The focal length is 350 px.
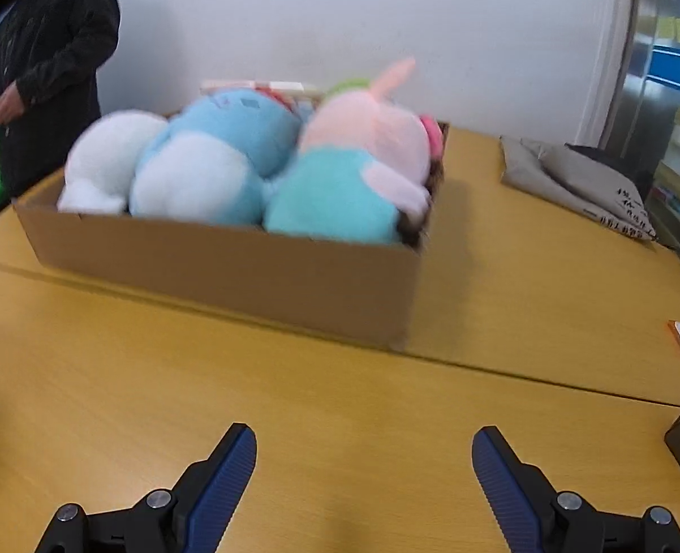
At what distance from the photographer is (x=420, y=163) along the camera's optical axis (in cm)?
22.8

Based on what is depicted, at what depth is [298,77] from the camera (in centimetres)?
86.1

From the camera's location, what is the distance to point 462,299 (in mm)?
279

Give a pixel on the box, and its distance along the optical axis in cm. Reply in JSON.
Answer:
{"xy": [226, 265], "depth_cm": 21.8}

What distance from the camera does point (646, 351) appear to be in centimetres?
23.7

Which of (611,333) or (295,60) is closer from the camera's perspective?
(611,333)

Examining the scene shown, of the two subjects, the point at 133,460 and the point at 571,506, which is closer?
the point at 571,506

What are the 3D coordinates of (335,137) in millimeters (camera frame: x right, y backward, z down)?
(-4, -219, -93)

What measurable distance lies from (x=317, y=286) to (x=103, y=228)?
0.18 m

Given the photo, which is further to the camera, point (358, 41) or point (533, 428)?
point (358, 41)

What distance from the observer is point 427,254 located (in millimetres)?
330

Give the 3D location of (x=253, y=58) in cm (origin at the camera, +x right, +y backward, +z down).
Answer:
(-25.5, -84.4, -64.2)

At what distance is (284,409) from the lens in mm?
195

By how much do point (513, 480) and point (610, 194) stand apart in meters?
0.64

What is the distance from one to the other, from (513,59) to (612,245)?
22.99 inches

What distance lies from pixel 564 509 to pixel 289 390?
0.17m

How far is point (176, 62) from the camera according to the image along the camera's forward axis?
2.889 feet

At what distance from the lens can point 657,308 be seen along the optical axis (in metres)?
0.29
